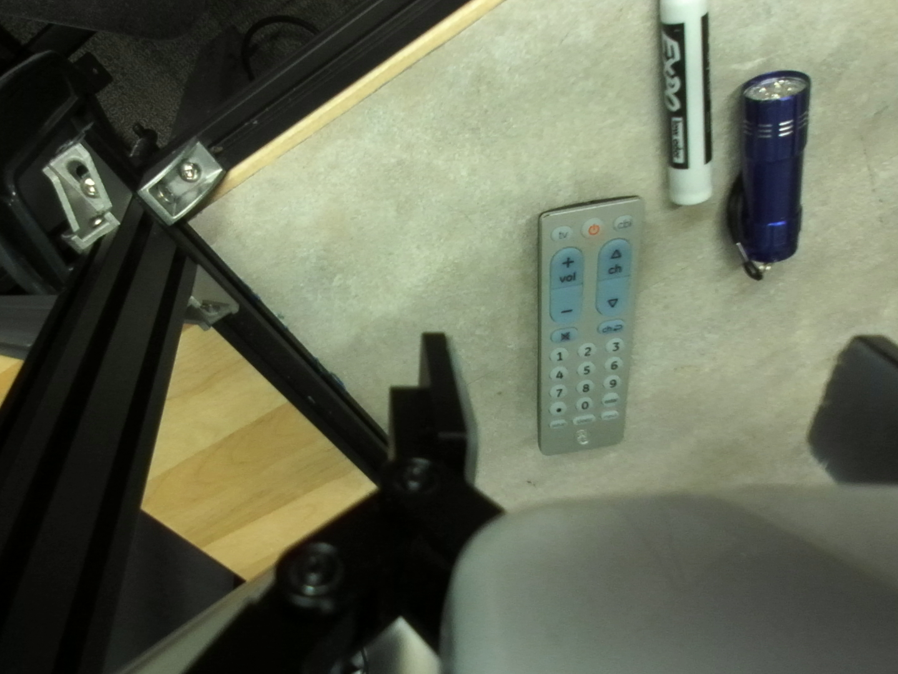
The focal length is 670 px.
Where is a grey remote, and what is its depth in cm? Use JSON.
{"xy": [587, 325], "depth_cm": 33.5}
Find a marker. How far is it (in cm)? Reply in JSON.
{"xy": [685, 106], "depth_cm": 27.8}
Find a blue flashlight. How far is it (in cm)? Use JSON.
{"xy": [772, 175], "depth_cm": 29.7}
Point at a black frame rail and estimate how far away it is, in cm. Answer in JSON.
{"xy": [33, 438], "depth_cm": 16.8}
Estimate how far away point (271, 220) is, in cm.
30.8
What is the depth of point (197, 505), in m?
0.42
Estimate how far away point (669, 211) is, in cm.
32.7
